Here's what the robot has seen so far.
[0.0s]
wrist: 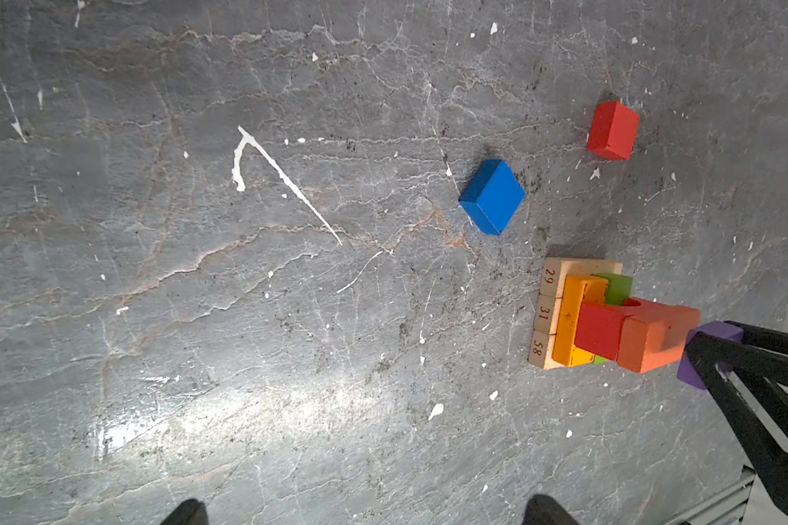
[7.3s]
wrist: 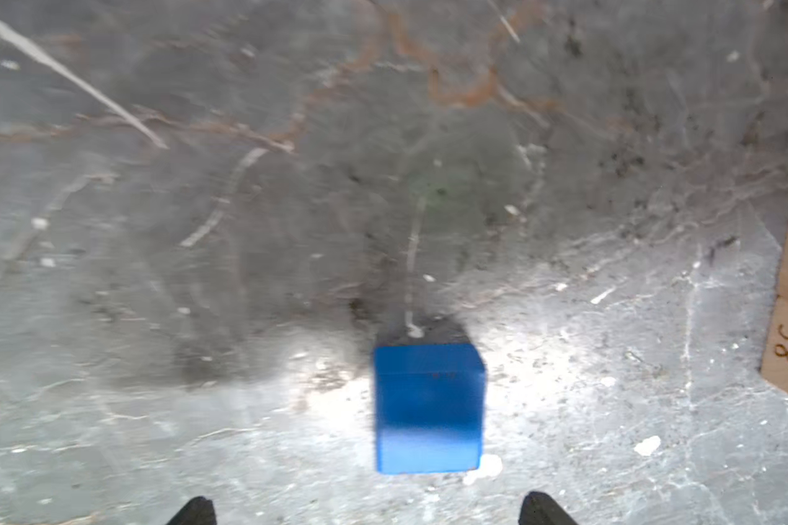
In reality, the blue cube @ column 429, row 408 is 2.9 centimetres wide.
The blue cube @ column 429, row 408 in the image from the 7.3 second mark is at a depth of 10.9 centimetres.
